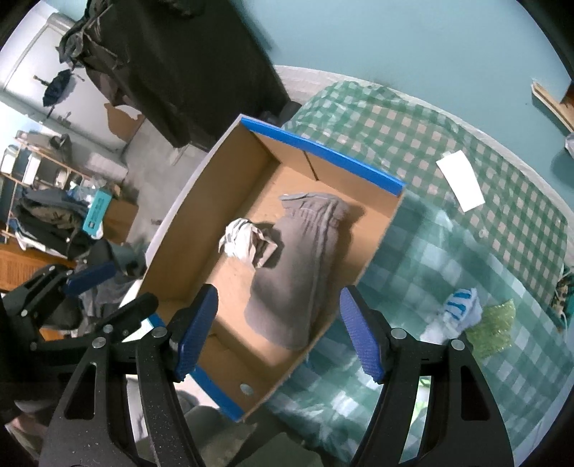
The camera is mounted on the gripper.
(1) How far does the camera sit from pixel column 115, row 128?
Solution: 1846 millimetres.
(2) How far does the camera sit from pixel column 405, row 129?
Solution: 617 millimetres.
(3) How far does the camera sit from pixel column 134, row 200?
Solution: 1699 millimetres.
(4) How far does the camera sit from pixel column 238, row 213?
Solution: 364 millimetres.
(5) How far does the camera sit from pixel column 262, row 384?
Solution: 266 millimetres.
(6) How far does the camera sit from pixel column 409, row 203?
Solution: 269 millimetres.
